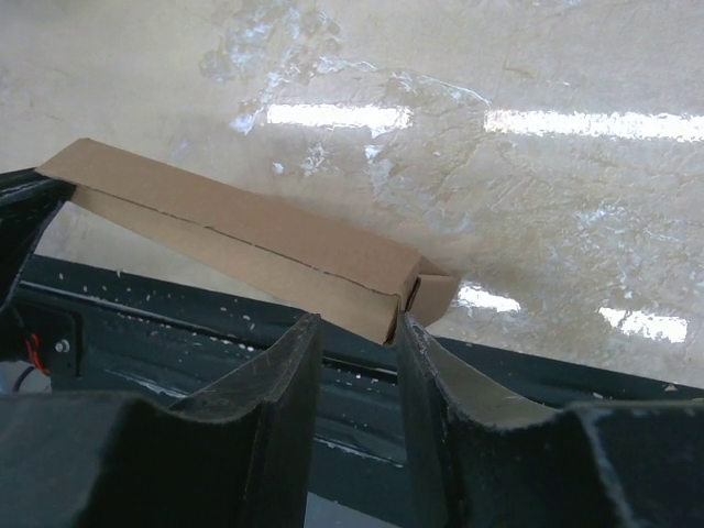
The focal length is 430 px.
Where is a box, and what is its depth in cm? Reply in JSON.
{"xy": [345, 274], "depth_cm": 17.4}
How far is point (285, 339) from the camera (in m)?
0.116
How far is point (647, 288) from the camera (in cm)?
25.2
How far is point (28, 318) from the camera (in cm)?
46.3
